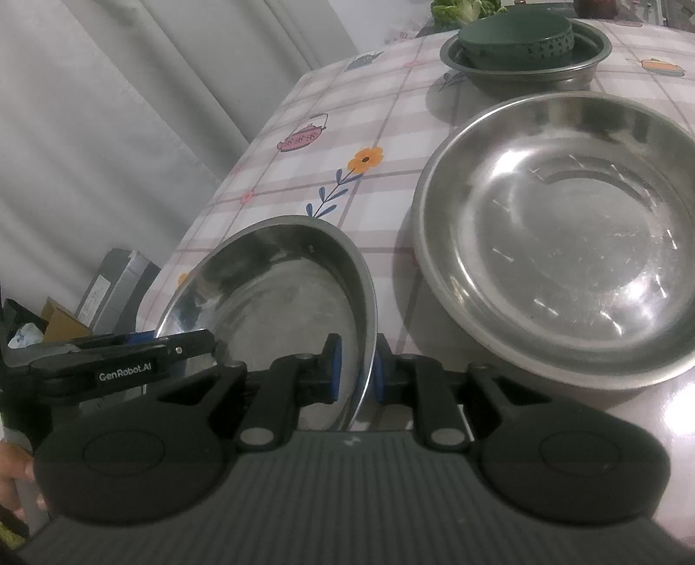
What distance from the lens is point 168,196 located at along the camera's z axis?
1095 millimetres

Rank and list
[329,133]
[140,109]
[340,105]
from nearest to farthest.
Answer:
1. [329,133]
2. [340,105]
3. [140,109]

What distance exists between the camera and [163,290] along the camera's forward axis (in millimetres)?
330

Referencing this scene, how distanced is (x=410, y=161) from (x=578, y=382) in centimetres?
21.3

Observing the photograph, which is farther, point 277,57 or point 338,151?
point 277,57

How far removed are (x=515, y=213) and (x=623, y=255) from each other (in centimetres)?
7.2

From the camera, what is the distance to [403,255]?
20.7 cm

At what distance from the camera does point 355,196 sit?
0.264m

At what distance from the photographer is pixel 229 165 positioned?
1.353 m

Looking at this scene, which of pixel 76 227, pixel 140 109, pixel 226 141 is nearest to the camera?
pixel 76 227

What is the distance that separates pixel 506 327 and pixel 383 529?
5.23 inches

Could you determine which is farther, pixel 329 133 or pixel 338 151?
pixel 329 133

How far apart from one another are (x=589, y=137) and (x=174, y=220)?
51.35 inches

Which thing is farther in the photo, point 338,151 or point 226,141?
point 226,141

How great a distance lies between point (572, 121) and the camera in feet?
0.571

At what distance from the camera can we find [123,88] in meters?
0.830

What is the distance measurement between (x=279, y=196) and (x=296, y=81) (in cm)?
156.9

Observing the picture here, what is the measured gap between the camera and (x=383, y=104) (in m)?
0.340

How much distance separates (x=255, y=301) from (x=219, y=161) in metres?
1.313

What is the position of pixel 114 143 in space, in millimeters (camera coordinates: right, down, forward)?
(-854, -431, 872)

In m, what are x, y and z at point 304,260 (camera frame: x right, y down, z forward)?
(-0.032, -0.002, 0.209)

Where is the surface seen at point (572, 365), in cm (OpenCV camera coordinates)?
(9.5, 4.4, 11.3)

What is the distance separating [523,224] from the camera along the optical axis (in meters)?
0.173
